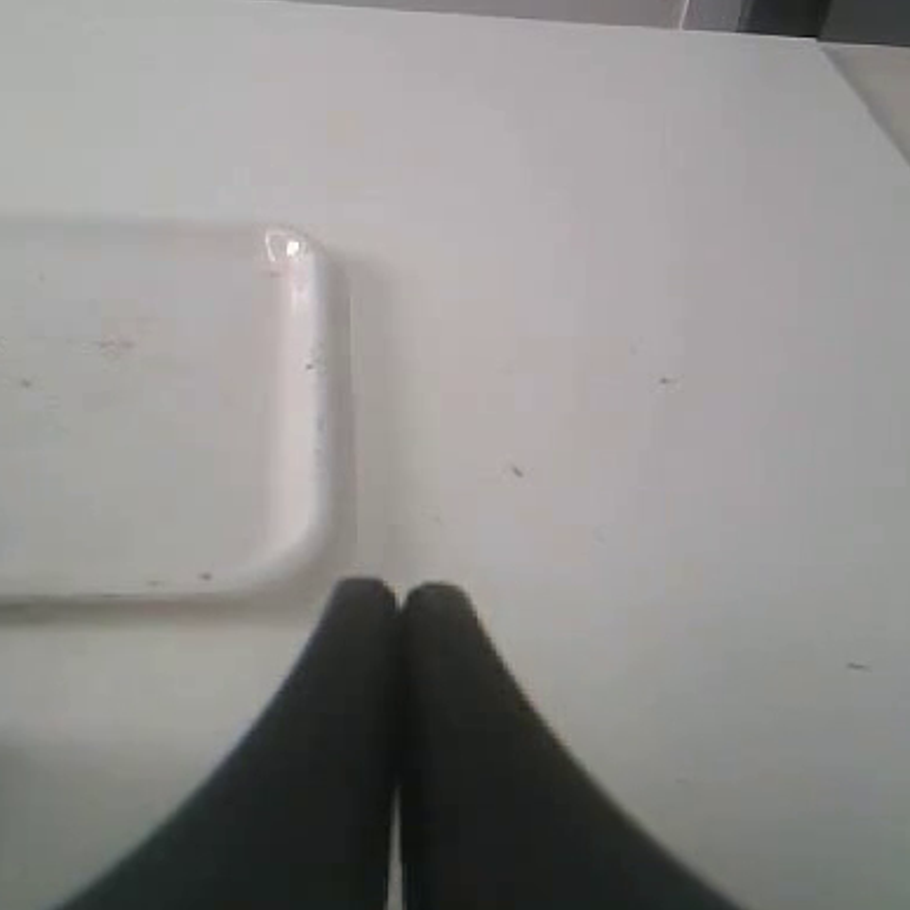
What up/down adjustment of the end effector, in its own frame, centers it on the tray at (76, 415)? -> 75 mm down
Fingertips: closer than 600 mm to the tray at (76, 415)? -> Yes
